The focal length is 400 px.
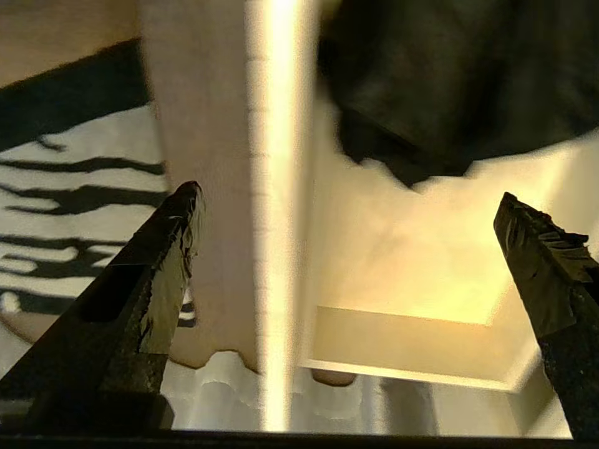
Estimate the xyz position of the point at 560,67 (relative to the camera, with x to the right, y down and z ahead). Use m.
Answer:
(0.126, -0.076, 0.188)

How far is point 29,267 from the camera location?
82.0cm

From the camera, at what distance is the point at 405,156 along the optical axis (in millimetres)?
231

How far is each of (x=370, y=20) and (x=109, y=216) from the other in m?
0.664

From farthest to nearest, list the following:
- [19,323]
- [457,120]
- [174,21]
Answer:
[19,323], [174,21], [457,120]

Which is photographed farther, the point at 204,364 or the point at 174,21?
the point at 204,364

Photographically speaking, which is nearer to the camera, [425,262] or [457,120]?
[457,120]

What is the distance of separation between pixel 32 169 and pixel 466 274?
0.699 meters

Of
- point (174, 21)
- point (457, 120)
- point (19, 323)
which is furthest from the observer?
point (19, 323)

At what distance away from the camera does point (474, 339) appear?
38.9cm

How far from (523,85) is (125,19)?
1.730ft

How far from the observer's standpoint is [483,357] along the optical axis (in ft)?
1.232

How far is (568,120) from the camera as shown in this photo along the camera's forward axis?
199mm

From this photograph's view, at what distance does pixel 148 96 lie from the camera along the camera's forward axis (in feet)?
1.963

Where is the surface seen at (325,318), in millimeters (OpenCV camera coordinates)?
(26, 95, 408)

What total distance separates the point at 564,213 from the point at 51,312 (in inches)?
38.47

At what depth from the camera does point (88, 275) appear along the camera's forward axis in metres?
0.821

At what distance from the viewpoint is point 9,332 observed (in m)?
0.939

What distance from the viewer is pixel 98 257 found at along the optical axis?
0.790m

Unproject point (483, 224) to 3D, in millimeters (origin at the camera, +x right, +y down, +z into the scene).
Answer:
(152, 0, 325)

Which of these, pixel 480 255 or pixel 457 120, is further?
pixel 480 255

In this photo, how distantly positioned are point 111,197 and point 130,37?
27.9 centimetres

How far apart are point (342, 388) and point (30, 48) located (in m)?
0.873
